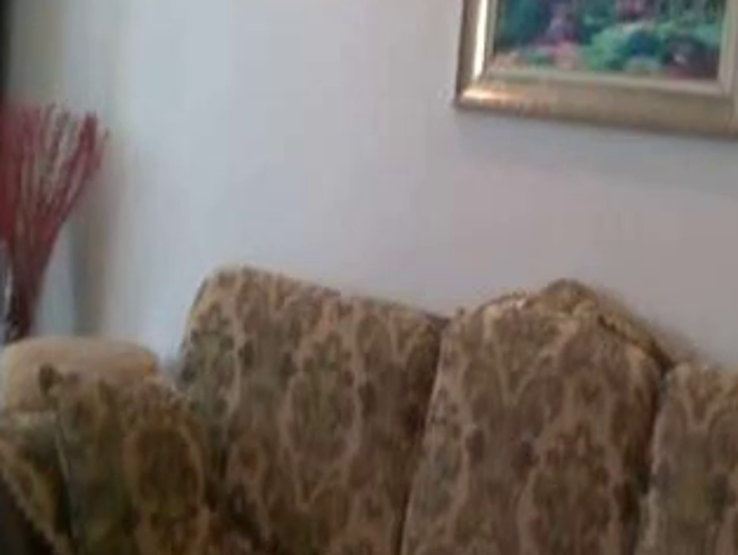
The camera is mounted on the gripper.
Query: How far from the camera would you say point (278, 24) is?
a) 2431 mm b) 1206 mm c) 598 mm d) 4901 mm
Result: a)
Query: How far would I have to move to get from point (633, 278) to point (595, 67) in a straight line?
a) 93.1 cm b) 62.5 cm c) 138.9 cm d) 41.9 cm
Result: d)
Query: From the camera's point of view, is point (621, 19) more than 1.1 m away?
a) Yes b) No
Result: a)
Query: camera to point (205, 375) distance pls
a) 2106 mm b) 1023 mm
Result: a)
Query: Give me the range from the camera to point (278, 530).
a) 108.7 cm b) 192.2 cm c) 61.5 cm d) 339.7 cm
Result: b)
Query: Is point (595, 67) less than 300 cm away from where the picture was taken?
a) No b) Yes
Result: b)
